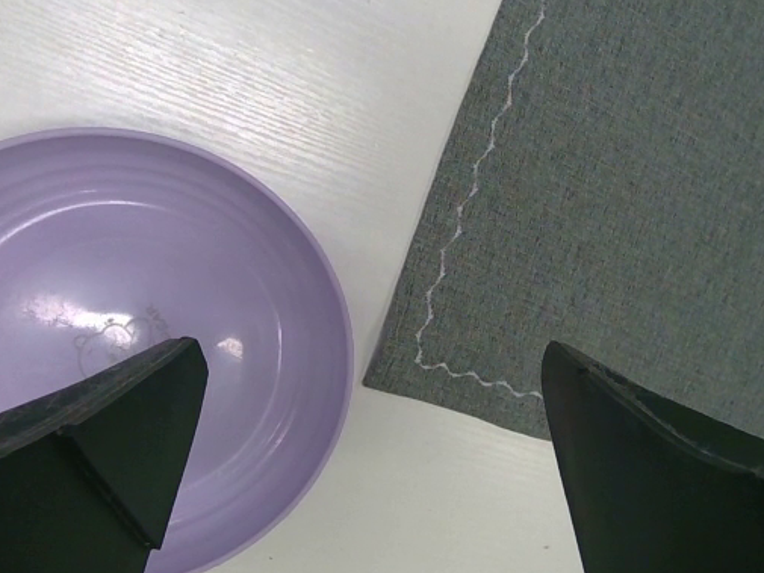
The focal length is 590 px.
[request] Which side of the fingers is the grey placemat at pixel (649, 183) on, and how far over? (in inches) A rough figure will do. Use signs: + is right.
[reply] 6
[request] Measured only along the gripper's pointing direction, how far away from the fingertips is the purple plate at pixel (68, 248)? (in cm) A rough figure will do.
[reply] 8
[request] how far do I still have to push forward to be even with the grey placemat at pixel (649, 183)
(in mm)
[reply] 170
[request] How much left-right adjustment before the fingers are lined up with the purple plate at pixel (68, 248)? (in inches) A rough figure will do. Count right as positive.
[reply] -5
